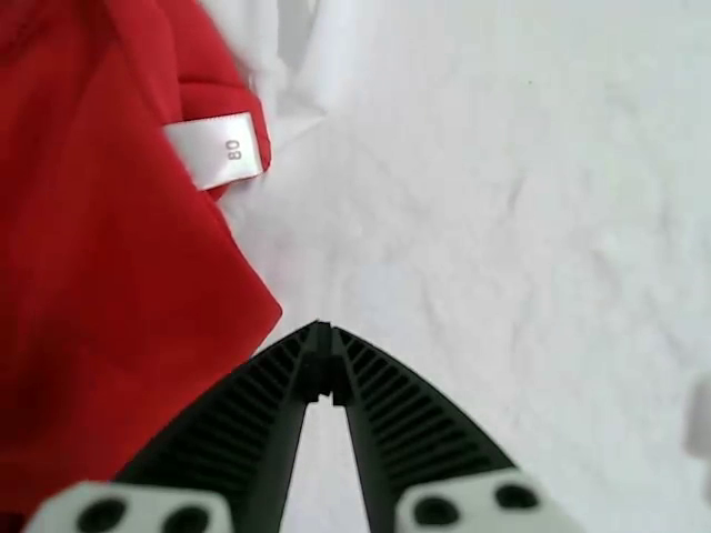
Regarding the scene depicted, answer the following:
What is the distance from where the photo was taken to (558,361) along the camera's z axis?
6.83 inches

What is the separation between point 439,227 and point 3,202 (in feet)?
0.395

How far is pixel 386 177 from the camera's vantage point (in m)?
0.167

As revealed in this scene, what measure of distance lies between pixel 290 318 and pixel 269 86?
0.255 ft

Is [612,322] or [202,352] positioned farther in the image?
[612,322]

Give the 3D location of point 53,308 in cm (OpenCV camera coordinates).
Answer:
(-7.2, 1.0, 12.0)

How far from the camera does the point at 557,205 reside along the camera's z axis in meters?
0.165

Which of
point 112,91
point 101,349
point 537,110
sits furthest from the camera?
point 537,110

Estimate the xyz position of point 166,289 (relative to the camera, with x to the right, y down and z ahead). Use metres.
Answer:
(-0.046, 0.006, 0.123)

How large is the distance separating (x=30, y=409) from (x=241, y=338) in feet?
0.183

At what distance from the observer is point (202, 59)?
0.127m

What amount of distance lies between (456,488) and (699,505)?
0.522ft

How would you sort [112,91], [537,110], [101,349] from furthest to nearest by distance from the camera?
[537,110] → [101,349] → [112,91]

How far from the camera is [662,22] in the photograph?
0.154 m

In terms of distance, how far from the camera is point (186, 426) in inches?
3.62

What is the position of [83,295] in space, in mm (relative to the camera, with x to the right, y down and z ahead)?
(-65, 7, 120)

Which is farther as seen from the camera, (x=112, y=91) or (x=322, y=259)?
(x=322, y=259)

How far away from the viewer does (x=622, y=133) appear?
0.160 m

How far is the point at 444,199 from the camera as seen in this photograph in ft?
0.547

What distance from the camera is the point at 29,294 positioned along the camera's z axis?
0.117m

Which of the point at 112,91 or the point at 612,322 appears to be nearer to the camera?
the point at 112,91

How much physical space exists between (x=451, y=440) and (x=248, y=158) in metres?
0.074

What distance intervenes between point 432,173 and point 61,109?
106mm
